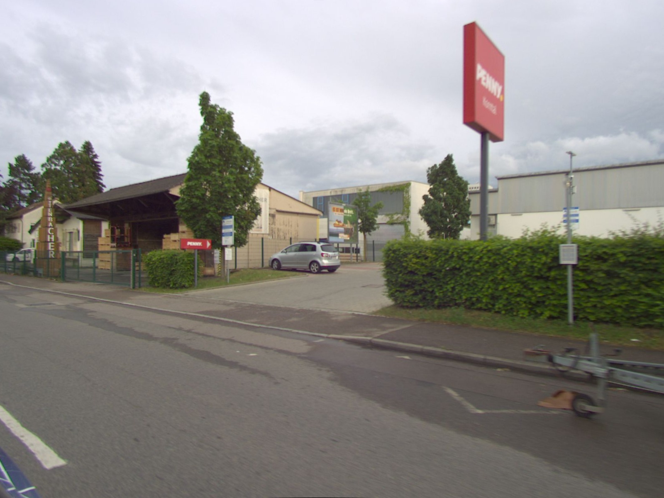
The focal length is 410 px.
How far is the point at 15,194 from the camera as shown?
72958 mm

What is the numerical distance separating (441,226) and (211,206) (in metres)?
27.3

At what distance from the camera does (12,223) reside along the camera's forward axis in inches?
2562

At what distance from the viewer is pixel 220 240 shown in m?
19.0

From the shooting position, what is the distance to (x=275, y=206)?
31.4 m

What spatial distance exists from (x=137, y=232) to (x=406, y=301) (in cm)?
3756

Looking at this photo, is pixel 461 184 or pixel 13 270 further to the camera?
pixel 461 184

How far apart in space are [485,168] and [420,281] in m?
2.87

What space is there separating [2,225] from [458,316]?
73.4m

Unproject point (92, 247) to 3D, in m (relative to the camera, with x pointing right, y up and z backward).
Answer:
(-24.41, 0.20, -41.54)

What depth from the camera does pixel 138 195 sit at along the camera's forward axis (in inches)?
1126

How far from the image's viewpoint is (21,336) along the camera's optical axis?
7.93 meters

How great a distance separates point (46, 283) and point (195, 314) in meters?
18.9

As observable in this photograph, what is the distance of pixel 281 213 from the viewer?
104 ft

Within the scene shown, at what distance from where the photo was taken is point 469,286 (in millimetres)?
9159

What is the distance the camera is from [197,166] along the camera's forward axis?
17.6m

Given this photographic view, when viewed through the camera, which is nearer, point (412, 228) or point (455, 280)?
point (455, 280)

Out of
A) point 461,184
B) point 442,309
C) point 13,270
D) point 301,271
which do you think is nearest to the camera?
point 442,309

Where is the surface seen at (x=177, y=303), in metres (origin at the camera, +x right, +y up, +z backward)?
(-5.22, -1.81, -13.91)

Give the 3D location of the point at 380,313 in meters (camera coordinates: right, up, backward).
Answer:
(1.20, -1.54, -10.22)

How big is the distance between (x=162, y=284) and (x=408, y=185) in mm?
37219

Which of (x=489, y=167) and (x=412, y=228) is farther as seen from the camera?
(x=412, y=228)

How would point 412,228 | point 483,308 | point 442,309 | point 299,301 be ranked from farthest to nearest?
point 412,228, point 299,301, point 442,309, point 483,308
